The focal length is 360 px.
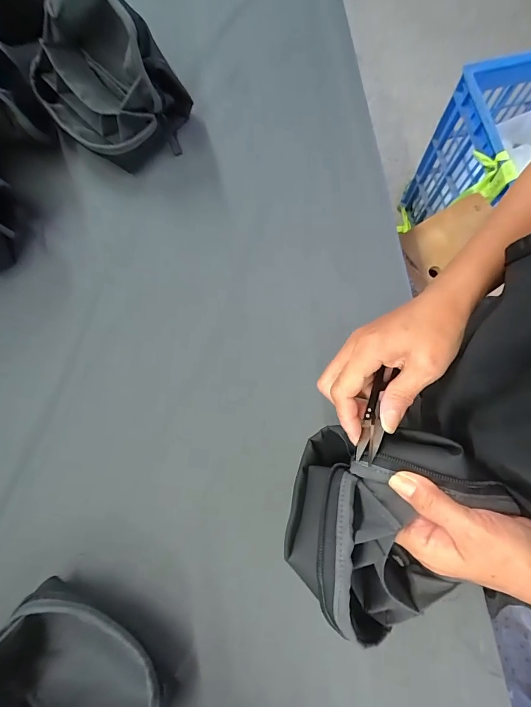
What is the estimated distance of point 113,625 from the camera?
12.57 inches

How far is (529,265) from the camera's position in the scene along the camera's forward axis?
0.198 meters

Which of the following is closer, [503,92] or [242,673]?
[242,673]

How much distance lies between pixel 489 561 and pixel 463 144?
106.6cm

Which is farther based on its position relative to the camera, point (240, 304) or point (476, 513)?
point (240, 304)

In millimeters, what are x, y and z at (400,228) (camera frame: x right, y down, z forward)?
(494, -455, 1306)

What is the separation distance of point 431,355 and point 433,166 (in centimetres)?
110.0

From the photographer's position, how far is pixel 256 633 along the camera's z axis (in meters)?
0.372

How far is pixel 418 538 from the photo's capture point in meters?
0.222

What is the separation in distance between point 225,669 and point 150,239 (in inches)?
19.28

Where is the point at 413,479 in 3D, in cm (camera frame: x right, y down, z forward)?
(9.7, 8.2, 22.9)

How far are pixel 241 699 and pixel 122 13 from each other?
0.703 metres

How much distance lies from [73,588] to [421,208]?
1350mm

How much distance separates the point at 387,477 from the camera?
0.238 meters

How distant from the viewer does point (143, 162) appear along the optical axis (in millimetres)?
493

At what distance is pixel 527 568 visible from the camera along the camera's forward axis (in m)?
0.189

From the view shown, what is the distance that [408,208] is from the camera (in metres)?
1.308

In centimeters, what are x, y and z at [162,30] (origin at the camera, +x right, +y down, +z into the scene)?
(-20.3, -64.2, 74.1)

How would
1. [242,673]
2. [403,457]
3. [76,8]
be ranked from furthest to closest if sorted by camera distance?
1. [76,8]
2. [242,673]
3. [403,457]

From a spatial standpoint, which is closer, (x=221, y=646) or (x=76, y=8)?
(x=221, y=646)

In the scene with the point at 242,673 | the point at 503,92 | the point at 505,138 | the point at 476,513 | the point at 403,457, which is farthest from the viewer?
the point at 505,138

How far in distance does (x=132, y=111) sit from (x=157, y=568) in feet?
1.718

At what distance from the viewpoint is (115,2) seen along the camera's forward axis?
0.389 m
